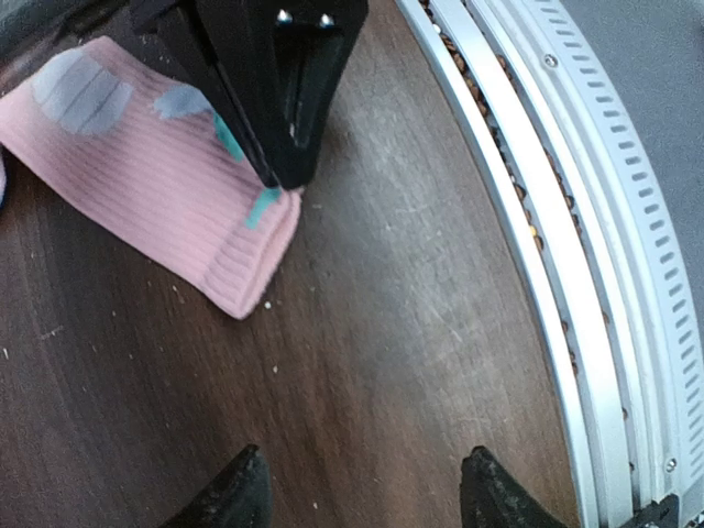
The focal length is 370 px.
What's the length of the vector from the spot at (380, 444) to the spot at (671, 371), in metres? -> 0.192 metres
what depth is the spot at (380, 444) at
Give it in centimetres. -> 15.9 centimetres
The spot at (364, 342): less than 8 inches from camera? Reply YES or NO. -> YES
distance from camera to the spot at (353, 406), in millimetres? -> 160 millimetres
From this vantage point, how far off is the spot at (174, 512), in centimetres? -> 14.4 centimetres
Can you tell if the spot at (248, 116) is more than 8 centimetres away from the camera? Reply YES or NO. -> YES
